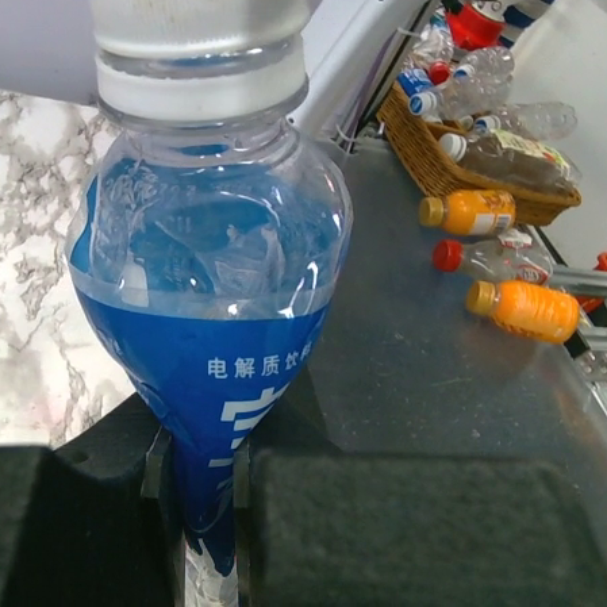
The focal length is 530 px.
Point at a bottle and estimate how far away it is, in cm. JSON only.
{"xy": [538, 312], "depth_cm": 62.1}
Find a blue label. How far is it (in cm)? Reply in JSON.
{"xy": [211, 376], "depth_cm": 7.9}
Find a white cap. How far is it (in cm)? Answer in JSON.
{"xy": [454, 143], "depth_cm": 77.7}
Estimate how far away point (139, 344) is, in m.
0.081
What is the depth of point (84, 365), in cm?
44.5
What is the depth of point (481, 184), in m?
0.741
